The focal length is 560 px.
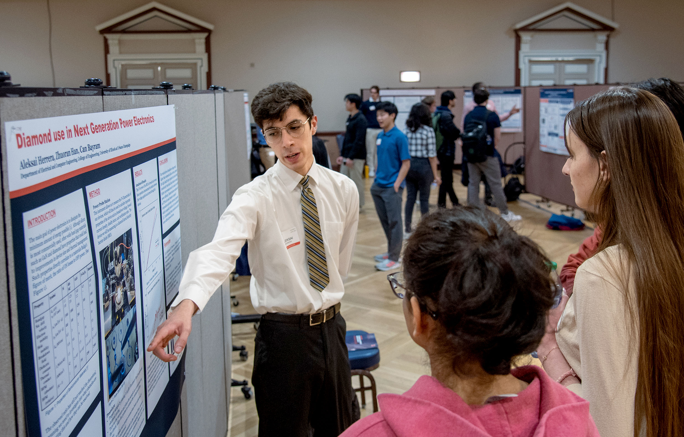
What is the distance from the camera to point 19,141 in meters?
0.75

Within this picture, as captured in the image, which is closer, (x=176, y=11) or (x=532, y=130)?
(x=532, y=130)

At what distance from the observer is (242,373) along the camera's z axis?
3701 mm

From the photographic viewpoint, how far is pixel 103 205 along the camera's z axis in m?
1.06

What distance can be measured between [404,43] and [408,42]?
0.26 feet

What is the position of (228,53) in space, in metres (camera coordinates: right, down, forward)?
(-2.58, -3.76, 12.77)

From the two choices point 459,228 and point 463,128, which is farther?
point 463,128

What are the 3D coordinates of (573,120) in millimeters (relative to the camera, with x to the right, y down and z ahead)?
(593, -252, 1441)

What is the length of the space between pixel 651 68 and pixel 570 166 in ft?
48.1

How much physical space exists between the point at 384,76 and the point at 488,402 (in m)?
13.0

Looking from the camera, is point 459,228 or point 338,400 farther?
point 338,400

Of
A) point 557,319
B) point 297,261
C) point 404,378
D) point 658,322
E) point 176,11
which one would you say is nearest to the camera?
point 658,322

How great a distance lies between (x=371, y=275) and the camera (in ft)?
18.7

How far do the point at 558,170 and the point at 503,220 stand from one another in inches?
305

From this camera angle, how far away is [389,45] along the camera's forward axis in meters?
13.2

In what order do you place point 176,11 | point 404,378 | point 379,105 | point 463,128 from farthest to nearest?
point 176,11, point 463,128, point 379,105, point 404,378

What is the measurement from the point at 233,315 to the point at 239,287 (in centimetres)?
117

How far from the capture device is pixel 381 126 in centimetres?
566

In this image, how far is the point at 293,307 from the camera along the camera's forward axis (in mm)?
2047

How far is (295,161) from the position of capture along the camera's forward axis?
2096 mm

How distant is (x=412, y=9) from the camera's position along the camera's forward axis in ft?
43.1

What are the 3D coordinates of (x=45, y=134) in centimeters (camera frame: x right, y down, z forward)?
(-43, -12, 82)

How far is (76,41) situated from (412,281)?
44.7 ft
